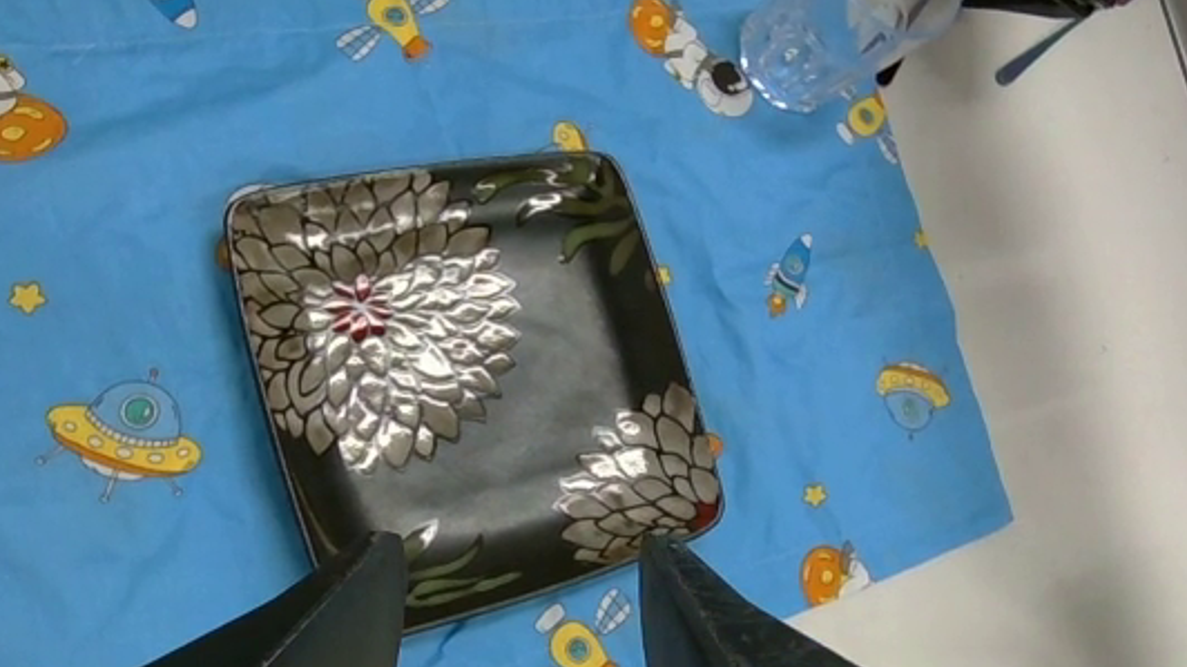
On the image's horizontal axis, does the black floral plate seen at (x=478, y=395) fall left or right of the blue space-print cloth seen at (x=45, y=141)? Right
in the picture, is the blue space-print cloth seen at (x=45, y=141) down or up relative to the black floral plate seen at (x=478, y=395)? Up
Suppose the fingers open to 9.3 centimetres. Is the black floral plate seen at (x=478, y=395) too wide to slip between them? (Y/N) Y
